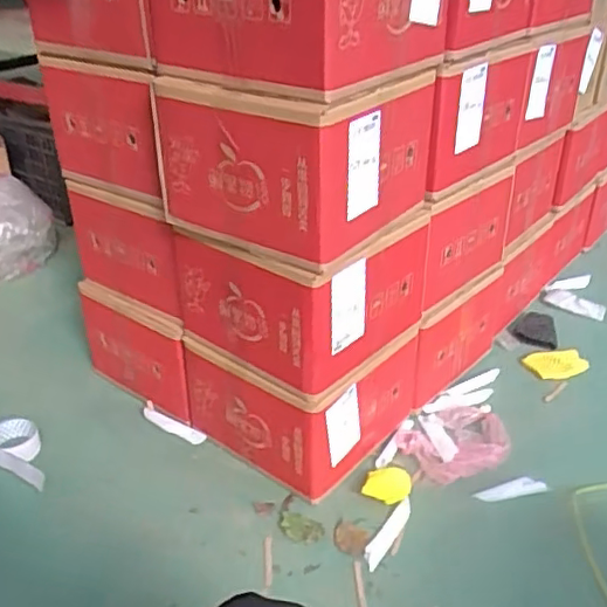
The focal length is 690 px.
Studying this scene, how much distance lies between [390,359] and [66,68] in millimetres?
730

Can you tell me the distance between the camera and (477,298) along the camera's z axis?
51.84 inches

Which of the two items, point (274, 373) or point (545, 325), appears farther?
point (545, 325)

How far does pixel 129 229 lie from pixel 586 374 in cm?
94.5

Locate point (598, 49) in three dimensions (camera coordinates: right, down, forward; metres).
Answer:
(0.626, -0.539, 1.460)

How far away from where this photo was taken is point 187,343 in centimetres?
117.8

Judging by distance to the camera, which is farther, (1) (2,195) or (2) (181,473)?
(1) (2,195)

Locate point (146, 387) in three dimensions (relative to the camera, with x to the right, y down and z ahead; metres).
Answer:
(-0.300, 0.161, 1.316)

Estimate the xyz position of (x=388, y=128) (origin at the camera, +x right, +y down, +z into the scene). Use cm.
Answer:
(11.2, -23.0, 90.2)

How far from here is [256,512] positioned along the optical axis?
1098 mm

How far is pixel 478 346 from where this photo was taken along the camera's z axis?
4.517 feet

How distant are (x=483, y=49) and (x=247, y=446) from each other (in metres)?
0.73

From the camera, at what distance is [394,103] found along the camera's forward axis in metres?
0.89

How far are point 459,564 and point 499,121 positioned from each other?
703 mm

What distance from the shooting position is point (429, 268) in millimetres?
1134

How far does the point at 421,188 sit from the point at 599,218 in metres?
1.04

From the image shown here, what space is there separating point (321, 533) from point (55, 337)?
83.9 cm

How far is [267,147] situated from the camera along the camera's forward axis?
86.5 cm

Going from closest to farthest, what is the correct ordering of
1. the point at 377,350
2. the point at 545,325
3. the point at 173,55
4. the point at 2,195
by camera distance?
the point at 173,55, the point at 377,350, the point at 545,325, the point at 2,195

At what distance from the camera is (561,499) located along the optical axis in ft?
3.65

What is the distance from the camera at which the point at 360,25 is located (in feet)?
2.63

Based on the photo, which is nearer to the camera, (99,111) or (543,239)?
(99,111)

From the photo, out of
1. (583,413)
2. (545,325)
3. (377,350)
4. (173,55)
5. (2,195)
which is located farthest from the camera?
(2,195)
